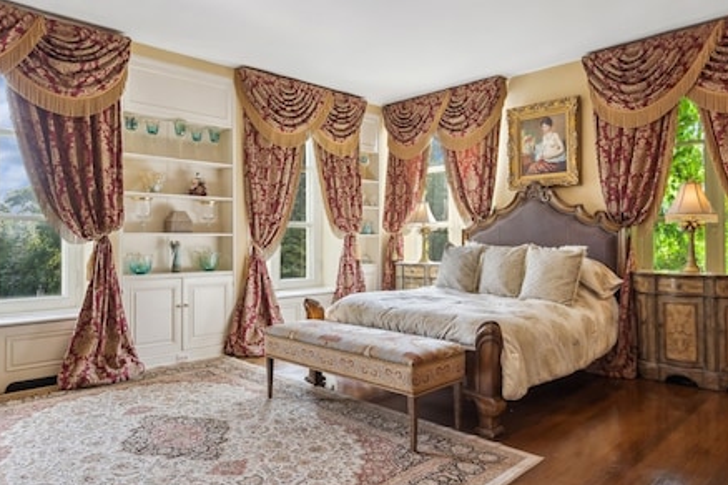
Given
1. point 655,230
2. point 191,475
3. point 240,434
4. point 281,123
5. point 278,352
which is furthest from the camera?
point 281,123

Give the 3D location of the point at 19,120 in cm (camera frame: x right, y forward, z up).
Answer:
(-249, 387, 88)

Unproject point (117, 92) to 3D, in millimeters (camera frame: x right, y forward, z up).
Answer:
(-1965, 4245, 1201)

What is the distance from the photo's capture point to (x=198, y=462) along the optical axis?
2.59 m

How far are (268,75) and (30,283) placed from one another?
2.79 m

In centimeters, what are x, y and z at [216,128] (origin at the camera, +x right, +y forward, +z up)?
(-143, 515, 111)

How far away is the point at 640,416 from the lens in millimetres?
3202

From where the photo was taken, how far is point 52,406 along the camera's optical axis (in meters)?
3.51

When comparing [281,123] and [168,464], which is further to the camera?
[281,123]

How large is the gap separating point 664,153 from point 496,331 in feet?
7.91

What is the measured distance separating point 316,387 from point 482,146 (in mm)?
3054

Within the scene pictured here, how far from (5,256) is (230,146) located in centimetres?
205

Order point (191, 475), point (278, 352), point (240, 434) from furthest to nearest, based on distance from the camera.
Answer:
point (278, 352) > point (240, 434) > point (191, 475)

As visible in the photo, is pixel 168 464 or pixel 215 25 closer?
pixel 168 464

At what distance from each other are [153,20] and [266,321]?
2.78 meters

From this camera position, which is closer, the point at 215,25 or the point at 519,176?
the point at 215,25

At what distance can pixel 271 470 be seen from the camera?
2.48 meters

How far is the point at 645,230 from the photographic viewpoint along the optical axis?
175 inches

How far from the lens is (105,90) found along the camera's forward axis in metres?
4.18

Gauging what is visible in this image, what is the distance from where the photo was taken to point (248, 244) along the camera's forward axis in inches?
204

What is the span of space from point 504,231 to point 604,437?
259 cm

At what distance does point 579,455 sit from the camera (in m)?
2.62

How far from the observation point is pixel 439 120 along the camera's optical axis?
19.0 feet
